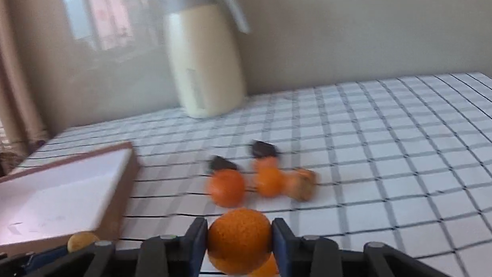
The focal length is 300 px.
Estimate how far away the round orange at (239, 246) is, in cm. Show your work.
Real size ~ 3.1 cm
Edge pixels: (239, 207), (239, 275)
Size in pixels = 275 - 207 = 68 px
Depth = focal length * real size / size in pixels = 300 * 3.1 / 68 = 13.7 cm
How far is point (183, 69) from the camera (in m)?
0.54
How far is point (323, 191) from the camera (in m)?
0.31
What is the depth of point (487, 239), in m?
0.19
